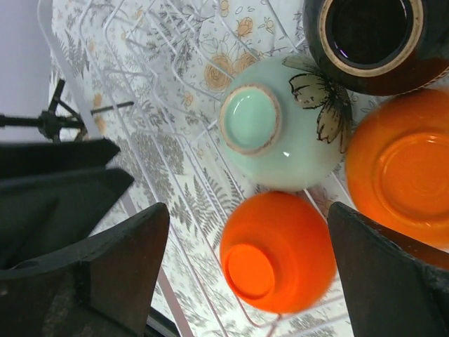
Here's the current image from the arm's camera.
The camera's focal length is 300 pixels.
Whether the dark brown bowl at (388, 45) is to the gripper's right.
Yes.
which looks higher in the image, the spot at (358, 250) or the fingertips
The fingertips.
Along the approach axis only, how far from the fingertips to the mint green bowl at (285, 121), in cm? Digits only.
8.1
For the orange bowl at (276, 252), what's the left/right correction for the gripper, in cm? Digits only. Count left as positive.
-2.1
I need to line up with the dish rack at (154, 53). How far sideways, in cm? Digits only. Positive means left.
12.2
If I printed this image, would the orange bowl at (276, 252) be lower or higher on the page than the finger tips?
Lower.
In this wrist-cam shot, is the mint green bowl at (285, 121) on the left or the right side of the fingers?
right
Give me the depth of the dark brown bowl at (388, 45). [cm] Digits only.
15.9
